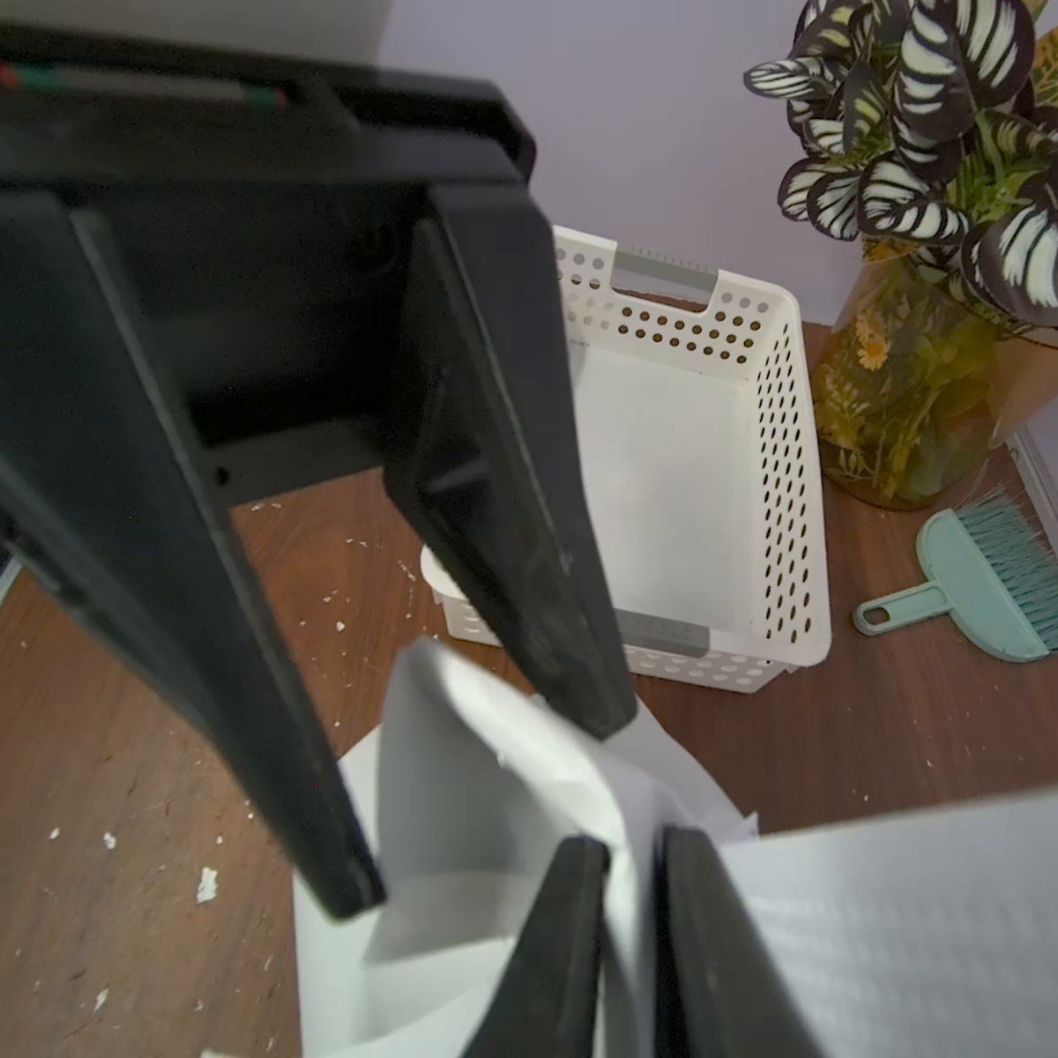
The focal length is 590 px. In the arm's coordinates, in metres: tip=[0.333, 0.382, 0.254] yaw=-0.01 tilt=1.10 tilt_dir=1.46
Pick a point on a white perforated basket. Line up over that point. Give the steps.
White perforated basket: pixel (686, 477)
Spot straight below the gripper: (607, 870)
Gap right in the picture ≈ 0.109 m
Gap up in the picture ≈ 0.291 m
Picture right, in the arm's axes = (cos(yaw), sin(yaw)) = (cos(-0.01), sin(-0.01)) = (1.000, -0.010)
Picture up, in the arm's axes = (-sin(yaw), cos(yaw)) = (0.010, 1.000)
Move = gap right · picture right + gap up · picture up = 0.109 · (1.000, -0.010) + 0.291 · (0.010, 1.000) = (0.112, 0.290) m
Target = tip + move = (0.333, 0.382) + (0.112, 0.290) = (0.445, 0.672) m
Distance to move = √(0.112² + 0.290²) = 0.311 m
Lined up before moving (within 0.02 m)? 0.311 ≥ 0.02, so no
